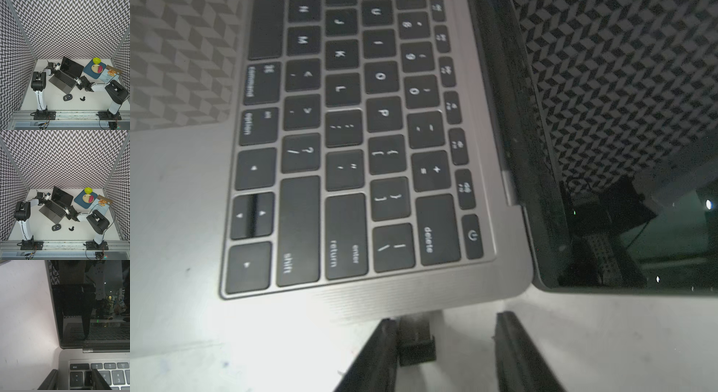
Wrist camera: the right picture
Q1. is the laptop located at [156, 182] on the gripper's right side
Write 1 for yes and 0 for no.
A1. 0

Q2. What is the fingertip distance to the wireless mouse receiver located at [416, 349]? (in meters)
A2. 0.011 m

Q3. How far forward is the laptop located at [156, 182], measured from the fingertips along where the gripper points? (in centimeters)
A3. 2.7 cm

